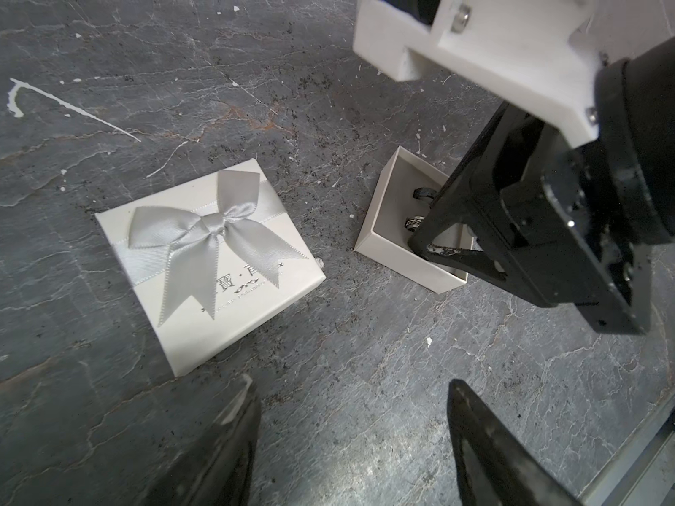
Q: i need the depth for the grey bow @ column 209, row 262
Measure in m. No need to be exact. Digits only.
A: 0.13
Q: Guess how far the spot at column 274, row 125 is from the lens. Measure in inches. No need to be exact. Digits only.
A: 8
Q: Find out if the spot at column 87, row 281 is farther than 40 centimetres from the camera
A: No
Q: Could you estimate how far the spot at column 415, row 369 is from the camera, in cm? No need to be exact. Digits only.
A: 18
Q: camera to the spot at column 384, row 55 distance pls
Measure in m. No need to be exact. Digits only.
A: 0.10
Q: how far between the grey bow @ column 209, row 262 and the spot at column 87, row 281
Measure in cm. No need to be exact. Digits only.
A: 7
